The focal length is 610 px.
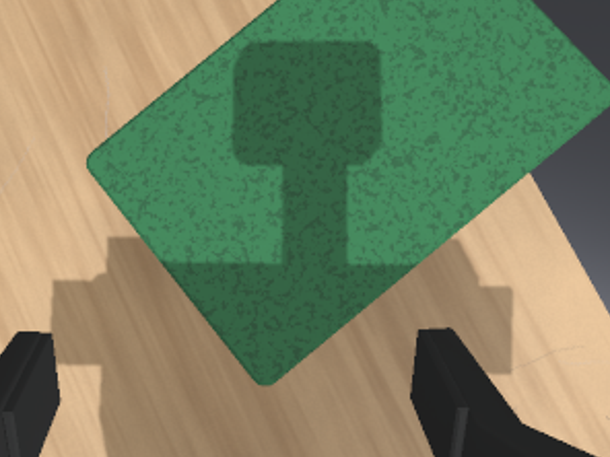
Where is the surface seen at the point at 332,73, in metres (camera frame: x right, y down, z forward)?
(0.007, -0.038, 0.148)

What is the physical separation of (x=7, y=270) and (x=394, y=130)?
119mm

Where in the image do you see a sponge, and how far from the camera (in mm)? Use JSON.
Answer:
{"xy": [347, 134], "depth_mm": 148}

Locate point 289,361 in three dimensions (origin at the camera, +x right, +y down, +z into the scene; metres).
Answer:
(-0.004, 0.031, 0.146)

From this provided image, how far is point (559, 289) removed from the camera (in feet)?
0.594

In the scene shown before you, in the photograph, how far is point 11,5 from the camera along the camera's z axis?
0.586 feet

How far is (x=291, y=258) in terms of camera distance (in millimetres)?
147

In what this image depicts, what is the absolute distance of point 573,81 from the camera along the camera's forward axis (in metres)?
0.150

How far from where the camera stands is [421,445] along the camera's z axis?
0.584ft

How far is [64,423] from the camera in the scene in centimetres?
17.5

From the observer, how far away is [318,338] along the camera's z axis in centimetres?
14.6

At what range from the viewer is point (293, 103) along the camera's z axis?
148 millimetres
